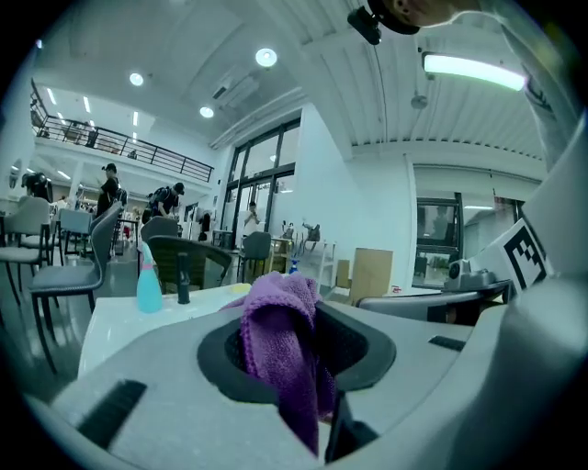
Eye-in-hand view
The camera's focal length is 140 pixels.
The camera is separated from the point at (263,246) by 6.7 feet.
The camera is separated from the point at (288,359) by 0.2 feet.
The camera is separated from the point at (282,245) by 8.9 feet.
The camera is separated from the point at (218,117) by 12.3 feet.
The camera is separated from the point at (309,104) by 10.3 feet.
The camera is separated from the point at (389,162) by 6.8 feet.
